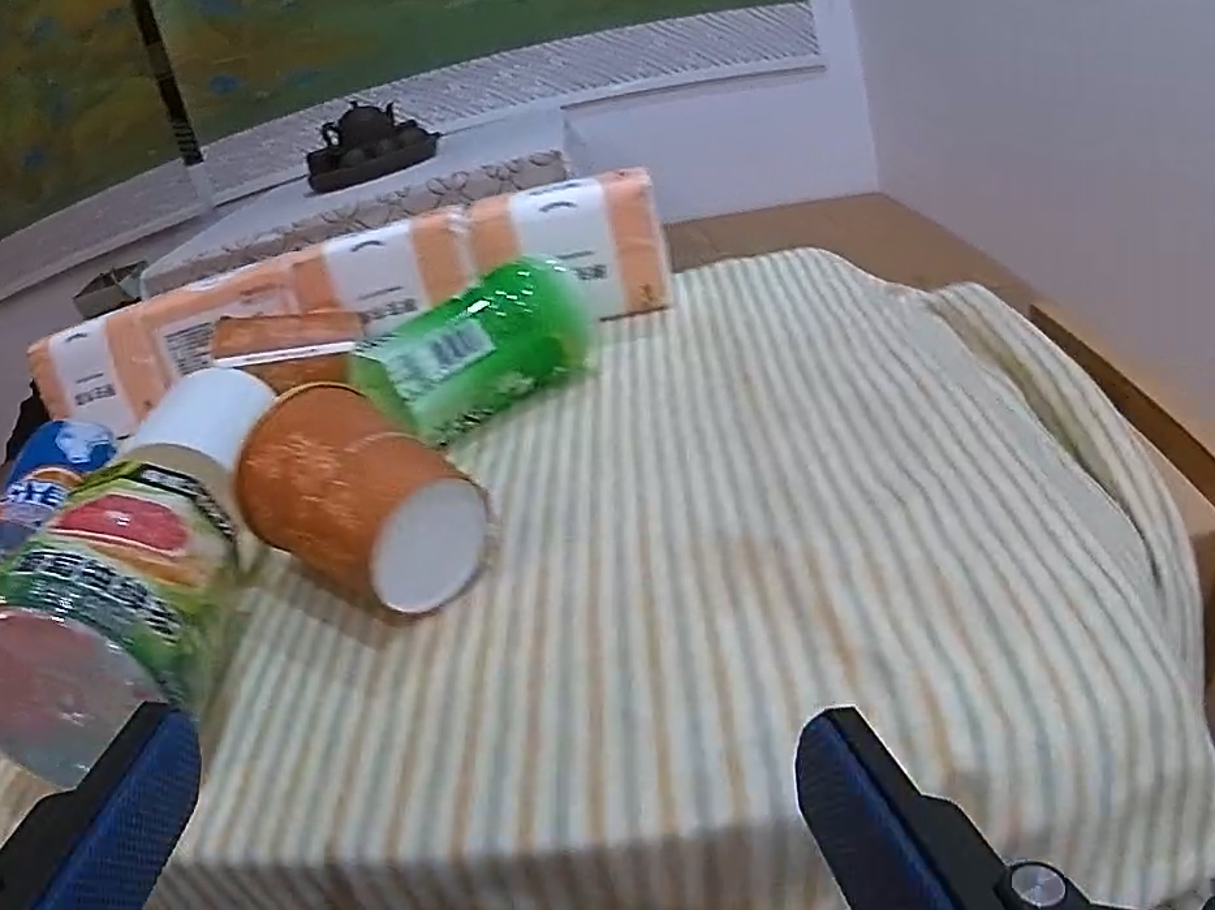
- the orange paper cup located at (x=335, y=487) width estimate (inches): 2.3
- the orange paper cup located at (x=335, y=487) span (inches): 4.0
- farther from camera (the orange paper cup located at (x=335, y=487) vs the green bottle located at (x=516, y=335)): green bottle
